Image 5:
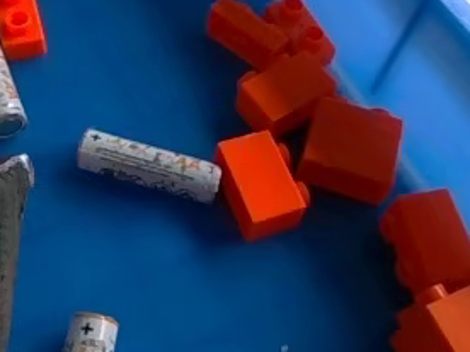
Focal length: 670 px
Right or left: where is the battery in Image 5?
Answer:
left
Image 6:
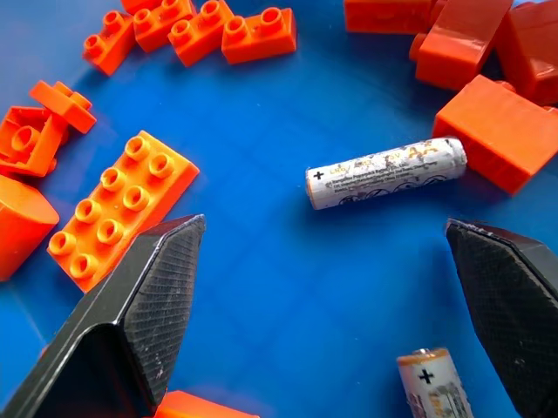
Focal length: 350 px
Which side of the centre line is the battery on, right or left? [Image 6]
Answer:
right
